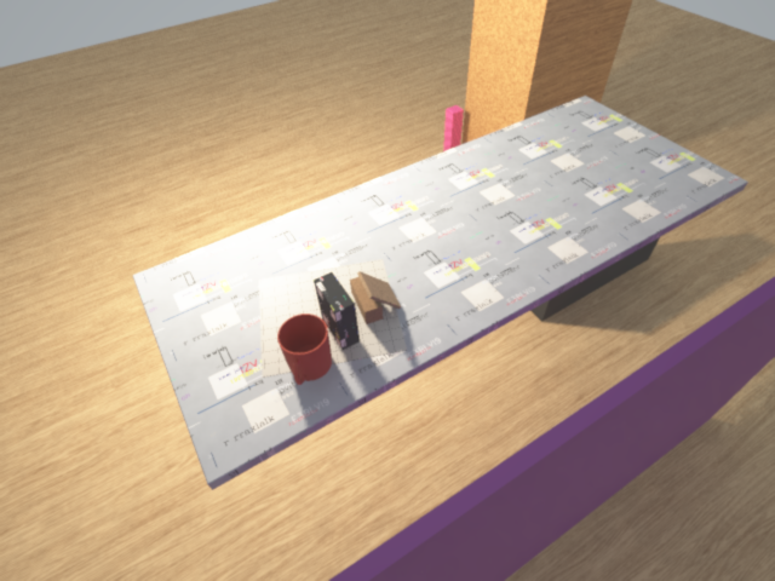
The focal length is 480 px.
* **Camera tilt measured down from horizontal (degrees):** 49 degrees
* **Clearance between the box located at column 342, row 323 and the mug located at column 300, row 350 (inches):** 0.8 inches
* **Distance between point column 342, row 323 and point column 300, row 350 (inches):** 4.8 inches
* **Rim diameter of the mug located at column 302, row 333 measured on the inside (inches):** 3.5 inches
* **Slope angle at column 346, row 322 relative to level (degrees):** 90 degrees
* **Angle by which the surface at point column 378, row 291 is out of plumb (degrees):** 44 degrees
